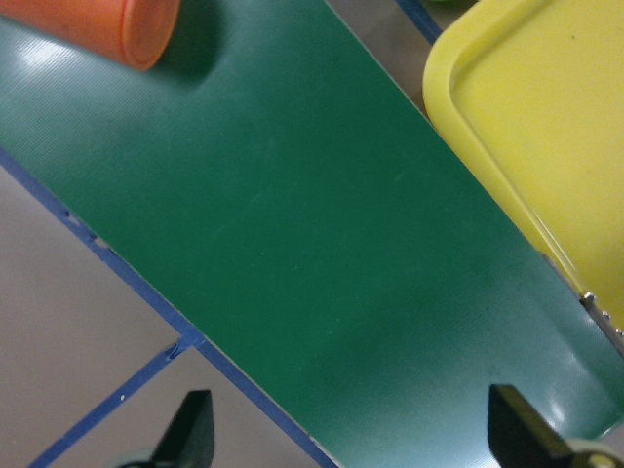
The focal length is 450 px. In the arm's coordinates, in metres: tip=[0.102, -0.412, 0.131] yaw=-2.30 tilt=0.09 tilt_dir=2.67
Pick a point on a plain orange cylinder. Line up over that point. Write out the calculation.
Plain orange cylinder: at (129, 31)
Where the gripper would land: (335, 328)
Error right in the picture ≈ -0.077 m
Error up in the picture ≈ 0.133 m
Picture right, in the arm's axes = (cos(yaw), sin(yaw)) = (cos(-2.30), sin(-2.30)) = (-0.666, -0.746)
Picture up, in the arm's axes = (-sin(yaw), cos(yaw)) = (0.746, -0.666)
Move = error right · picture right + error up · picture up = -0.077 · (-0.666, -0.746) + 0.133 · (0.746, -0.666) = (0.150, -0.031) m
New position = tip + move = (0.102, -0.412) + (0.150, -0.031) = (0.252, -0.443) m
Distance to move = √(0.150² + (-0.031)²) = 0.153 m
Already lined up (within 0.02 m)? 0.153 ≥ 0.02, so no
